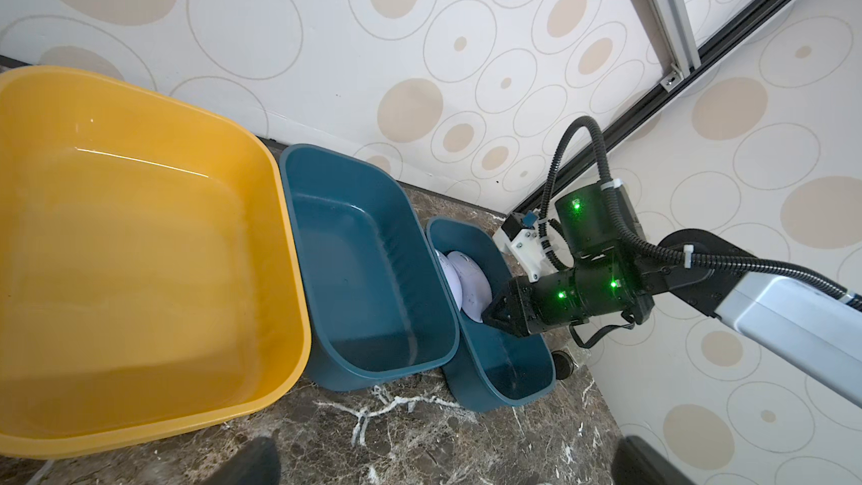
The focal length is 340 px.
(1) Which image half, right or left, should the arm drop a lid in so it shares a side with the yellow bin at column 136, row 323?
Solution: left
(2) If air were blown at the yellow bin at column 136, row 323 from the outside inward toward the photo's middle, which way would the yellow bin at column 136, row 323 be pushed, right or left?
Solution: right
